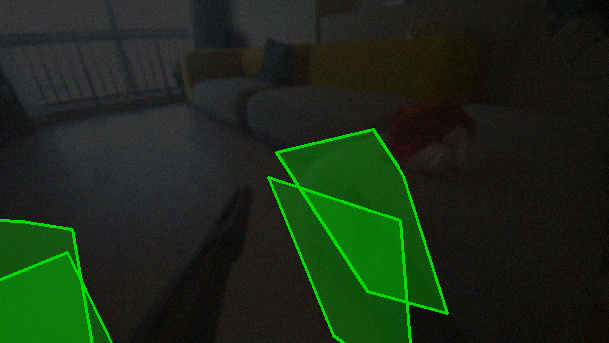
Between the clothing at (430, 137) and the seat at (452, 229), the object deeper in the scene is the clothing.
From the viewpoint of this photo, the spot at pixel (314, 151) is 4.0 ft away.
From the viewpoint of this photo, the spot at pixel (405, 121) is 1.6 ft away.
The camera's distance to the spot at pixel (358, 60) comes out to 5.0 ft.
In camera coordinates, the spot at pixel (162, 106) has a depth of 9.9 ft.
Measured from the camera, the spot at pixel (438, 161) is 1.5 ft away.
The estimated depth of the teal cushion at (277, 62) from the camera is 6.4 ft.
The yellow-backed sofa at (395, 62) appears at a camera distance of 4.4 ft.
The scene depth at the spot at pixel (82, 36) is 8.3 ft.
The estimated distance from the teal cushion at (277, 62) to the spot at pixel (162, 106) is 6.4 ft.
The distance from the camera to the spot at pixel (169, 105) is 10.1 ft.
